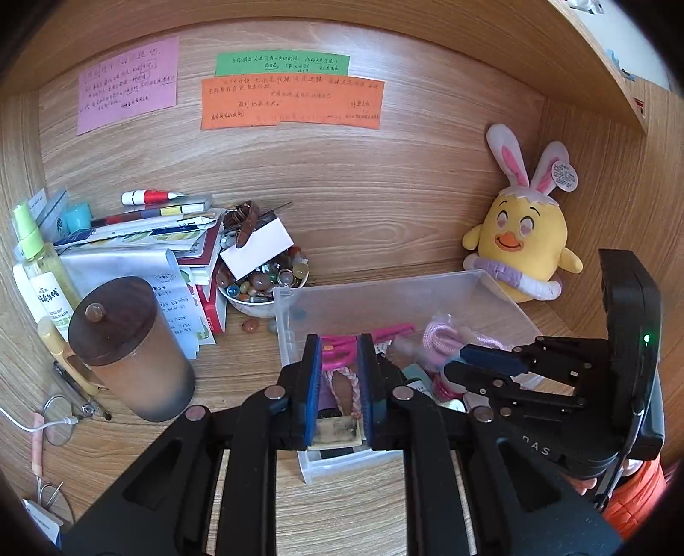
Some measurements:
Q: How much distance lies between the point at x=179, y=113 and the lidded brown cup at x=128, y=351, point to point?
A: 9.6 inches
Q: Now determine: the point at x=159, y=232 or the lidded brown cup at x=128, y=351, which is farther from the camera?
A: the point at x=159, y=232
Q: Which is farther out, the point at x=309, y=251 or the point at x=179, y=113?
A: the point at x=309, y=251
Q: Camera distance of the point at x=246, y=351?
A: 10.6 inches
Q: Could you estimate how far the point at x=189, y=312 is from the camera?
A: 9.2 inches
